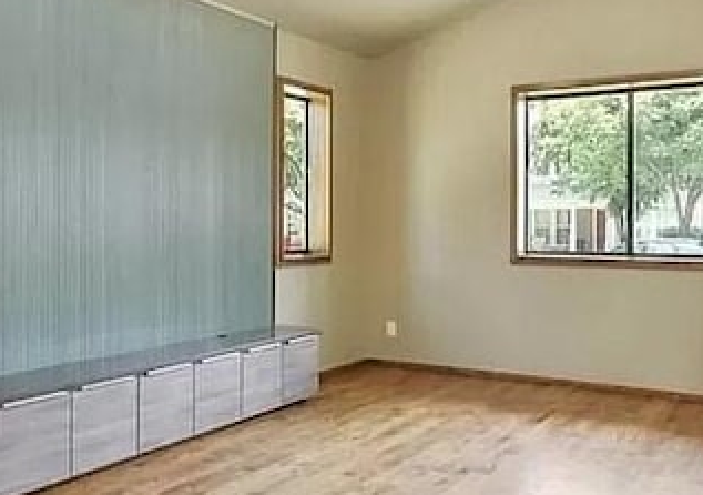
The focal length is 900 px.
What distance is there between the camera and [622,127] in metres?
6.21

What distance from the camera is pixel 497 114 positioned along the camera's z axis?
21.9 feet

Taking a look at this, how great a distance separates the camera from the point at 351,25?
646 cm

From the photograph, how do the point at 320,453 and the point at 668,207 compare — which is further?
the point at 668,207

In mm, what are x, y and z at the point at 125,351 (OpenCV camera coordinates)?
(-1240, 573, 4914)

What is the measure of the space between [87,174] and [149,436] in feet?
4.53

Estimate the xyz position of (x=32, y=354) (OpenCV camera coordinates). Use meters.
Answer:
(-1.55, 0.52, 4.34)

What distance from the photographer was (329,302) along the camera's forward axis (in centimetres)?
691

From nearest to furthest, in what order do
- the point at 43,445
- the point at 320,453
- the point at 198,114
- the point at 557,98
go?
the point at 43,445 → the point at 320,453 → the point at 198,114 → the point at 557,98

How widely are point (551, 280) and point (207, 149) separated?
263cm

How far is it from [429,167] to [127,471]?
370cm

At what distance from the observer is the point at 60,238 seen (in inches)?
178

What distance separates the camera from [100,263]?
15.6ft

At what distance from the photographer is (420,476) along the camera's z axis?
4125mm

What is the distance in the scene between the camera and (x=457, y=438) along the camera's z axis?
4.87 m

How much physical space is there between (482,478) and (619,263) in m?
2.61

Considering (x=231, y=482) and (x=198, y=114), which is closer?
(x=231, y=482)

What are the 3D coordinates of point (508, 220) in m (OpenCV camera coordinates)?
(1.16, -0.19, 6.64)

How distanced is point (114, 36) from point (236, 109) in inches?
44.7

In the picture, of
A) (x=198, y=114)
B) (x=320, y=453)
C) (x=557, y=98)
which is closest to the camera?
(x=320, y=453)

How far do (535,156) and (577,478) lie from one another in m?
3.03

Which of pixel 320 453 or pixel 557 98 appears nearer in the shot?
pixel 320 453

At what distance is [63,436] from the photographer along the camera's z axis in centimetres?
388
